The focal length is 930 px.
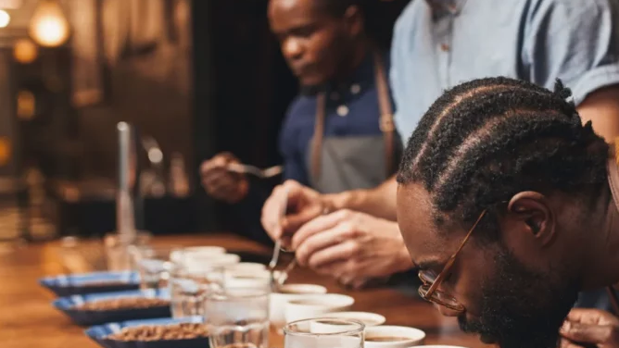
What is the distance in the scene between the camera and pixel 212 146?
6777mm

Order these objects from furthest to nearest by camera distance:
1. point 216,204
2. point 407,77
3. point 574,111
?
point 216,204, point 407,77, point 574,111

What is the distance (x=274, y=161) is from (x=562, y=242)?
6.10m

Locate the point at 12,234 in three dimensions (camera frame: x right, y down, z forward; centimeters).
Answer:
(-357, 73, 1132)

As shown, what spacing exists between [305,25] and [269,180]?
9.94 ft

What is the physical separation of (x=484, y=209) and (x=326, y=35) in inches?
86.6

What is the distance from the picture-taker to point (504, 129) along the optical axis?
116cm

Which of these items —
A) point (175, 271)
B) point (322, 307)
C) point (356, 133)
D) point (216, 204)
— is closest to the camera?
point (322, 307)

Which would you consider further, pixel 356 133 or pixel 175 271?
pixel 356 133

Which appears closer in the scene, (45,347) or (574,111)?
(574,111)

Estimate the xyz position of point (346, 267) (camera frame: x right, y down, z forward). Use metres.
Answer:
(0.08, 0.20, 2.02)

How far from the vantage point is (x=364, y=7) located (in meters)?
3.63

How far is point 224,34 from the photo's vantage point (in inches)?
281

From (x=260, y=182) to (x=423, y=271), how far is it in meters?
4.53

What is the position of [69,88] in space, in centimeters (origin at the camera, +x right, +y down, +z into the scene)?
(-273, -98, 1078)

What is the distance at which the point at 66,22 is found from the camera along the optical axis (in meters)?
8.04

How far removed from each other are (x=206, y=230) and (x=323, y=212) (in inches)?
169

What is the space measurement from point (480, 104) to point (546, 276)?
0.24m

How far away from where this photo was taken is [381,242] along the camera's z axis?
202 centimetres

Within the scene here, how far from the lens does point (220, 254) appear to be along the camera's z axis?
2602mm

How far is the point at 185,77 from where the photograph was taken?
6.75 meters

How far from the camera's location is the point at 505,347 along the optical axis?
1246mm

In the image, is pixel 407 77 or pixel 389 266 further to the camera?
pixel 407 77
